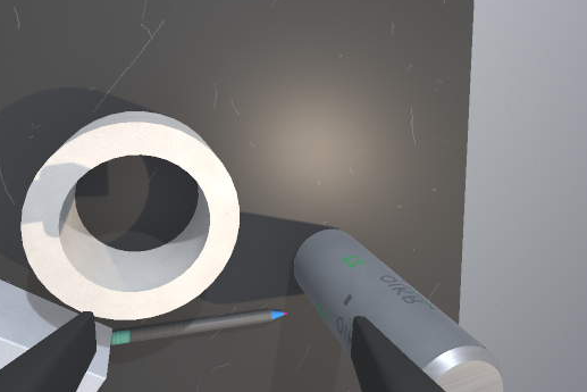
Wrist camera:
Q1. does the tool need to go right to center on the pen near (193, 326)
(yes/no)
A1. No

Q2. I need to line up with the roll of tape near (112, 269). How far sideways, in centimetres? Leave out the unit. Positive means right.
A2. -7.1

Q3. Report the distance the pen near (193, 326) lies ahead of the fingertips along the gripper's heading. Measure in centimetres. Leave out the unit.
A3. 11.4

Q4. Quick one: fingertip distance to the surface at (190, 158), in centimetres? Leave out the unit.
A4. 9.0

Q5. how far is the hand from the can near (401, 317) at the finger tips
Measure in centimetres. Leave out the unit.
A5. 9.6

